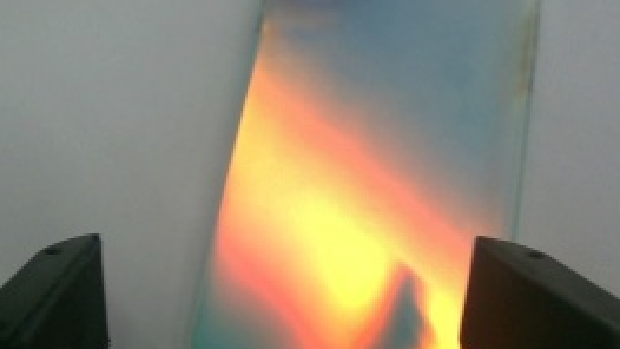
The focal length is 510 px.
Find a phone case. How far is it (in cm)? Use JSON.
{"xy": [364, 185], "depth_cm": 13.8}
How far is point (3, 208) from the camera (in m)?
0.140
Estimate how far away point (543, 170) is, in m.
0.137
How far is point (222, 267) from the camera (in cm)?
13.4
